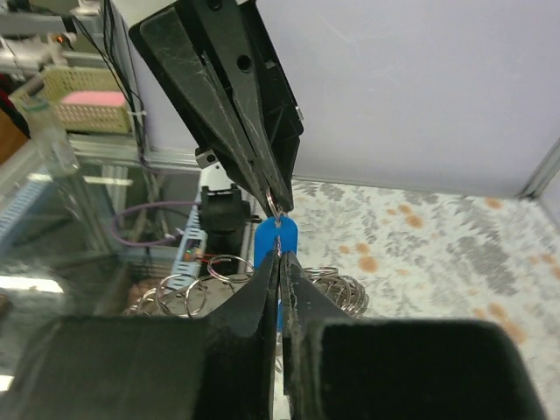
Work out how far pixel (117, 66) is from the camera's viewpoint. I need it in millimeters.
714 mm
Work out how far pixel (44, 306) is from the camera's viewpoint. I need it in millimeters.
553 mm
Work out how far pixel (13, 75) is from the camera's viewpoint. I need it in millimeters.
1162 mm
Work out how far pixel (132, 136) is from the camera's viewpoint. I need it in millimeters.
917 mm
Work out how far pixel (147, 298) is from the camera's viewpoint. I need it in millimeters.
574 mm
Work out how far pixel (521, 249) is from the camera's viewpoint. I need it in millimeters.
734 mm
